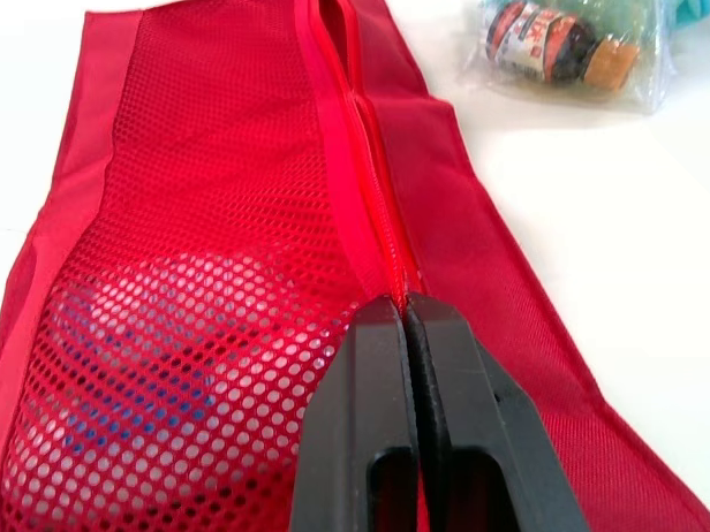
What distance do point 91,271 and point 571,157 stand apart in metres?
0.171

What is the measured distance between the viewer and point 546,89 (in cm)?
19.2

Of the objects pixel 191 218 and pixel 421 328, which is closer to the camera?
pixel 421 328

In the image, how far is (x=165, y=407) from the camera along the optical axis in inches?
4.02

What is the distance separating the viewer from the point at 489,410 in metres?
0.061

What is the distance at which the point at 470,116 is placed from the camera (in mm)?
191

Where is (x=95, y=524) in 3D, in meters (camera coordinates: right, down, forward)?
(-0.054, 0.054, 0.093)

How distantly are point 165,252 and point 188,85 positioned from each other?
0.343ft

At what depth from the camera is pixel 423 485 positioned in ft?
0.212

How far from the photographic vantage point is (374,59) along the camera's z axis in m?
0.195

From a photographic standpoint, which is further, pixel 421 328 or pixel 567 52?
pixel 567 52

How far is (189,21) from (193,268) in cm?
17.4

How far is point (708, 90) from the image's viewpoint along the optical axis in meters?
0.184

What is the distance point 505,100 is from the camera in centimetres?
19.5

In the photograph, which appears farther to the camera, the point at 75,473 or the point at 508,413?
the point at 75,473

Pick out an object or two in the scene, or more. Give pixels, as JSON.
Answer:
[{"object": "mesh pocket", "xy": [149, 334]}]

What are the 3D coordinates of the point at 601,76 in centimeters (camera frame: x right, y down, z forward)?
(10.2, -7.9, 18.6)

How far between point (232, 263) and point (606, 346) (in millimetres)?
107
